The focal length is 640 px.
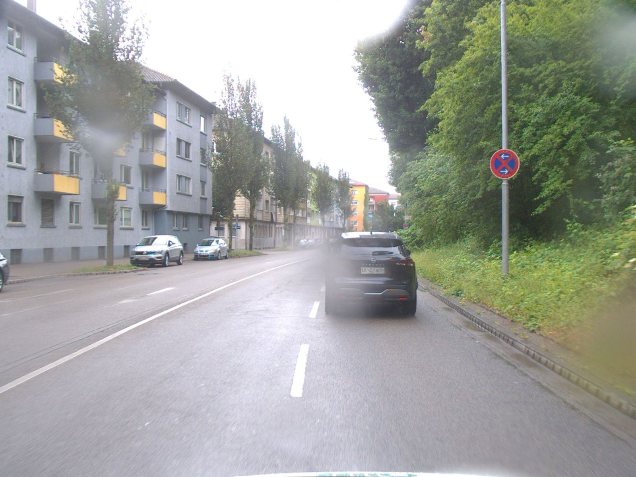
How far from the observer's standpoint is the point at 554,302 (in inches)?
421

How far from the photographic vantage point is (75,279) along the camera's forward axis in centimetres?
2478

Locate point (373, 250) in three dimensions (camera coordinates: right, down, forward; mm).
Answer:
(1021, 213, 11675)

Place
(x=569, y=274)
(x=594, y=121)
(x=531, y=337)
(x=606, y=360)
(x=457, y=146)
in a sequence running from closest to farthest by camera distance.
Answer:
(x=606, y=360)
(x=531, y=337)
(x=569, y=274)
(x=594, y=121)
(x=457, y=146)

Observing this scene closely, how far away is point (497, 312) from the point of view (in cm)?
1201

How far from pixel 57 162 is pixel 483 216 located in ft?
80.7

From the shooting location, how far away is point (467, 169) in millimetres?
18911

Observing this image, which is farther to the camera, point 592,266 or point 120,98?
point 120,98

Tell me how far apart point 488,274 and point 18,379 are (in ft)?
34.5

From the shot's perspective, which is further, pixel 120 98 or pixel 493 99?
pixel 120 98

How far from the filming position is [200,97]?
52388mm

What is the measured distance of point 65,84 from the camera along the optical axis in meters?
28.5

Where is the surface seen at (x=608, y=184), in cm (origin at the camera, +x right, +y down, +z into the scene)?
(843, -150, 1843)

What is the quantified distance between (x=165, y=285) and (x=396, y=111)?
2734 cm

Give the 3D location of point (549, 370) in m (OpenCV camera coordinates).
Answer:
(2.75, 1.49, 7.57)

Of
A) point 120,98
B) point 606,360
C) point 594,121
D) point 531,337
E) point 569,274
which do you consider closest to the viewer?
point 606,360

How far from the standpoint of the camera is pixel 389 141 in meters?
46.9

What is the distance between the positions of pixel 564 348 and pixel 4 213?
1139 inches

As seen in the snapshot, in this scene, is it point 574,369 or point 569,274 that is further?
point 569,274

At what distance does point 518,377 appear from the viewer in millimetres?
7135

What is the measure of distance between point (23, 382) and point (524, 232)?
57.7ft

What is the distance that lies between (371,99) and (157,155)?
15801 mm

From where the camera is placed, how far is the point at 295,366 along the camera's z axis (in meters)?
7.65
